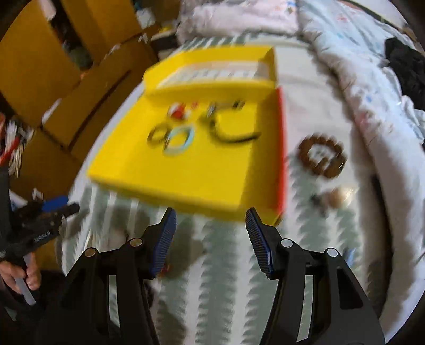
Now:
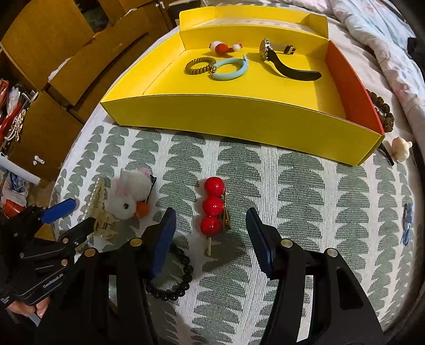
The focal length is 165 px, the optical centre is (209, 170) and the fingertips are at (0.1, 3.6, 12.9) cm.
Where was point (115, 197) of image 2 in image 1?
[103, 248]
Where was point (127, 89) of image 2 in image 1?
[104, 163]
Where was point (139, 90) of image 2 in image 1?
[115, 159]
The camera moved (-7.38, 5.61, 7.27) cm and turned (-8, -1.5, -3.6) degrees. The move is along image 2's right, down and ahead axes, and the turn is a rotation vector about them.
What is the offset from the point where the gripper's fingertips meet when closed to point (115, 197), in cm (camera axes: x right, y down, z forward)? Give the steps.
Match in image 1: (103, 248)
Lens distortion: too large to triangulate
Depth ≈ 13.9 cm
Right of the camera ≈ -9.1 cm
Down from the camera ≈ 2.6 cm
Offset = (right, down, depth) − fingertips = (-9.1, 2.6, 13.9) − (0.1, 3.6, 12.9) = (-9.2, -1.0, 1.0) cm
Is that point where the fingertips would close? no
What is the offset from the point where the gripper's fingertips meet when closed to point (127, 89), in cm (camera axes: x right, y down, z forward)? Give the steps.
Match in image 1: (104, 163)
Lens distortion: too large to triangulate
Depth ≈ 21.5 cm
Right of the camera ≈ -13.2 cm
Down from the camera ≈ -12.9 cm
Offset = (right, down, depth) − fingertips = (-13.2, -12.9, 21.5) − (0.1, 3.6, 12.9) = (-13.3, -16.5, 8.6) cm
Is that point where the fingertips would close? no
